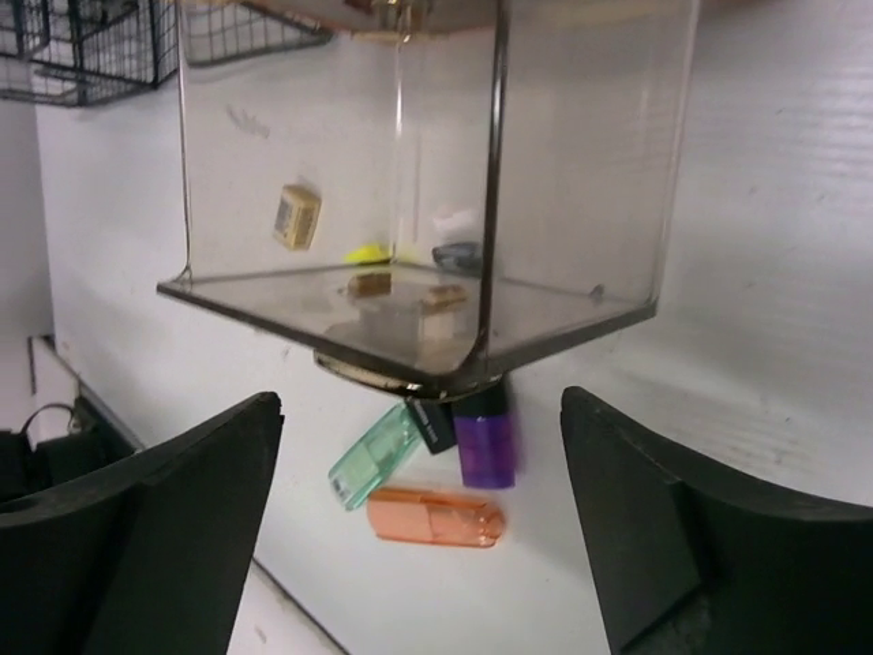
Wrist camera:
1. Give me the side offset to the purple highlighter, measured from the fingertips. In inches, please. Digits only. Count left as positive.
-0.9
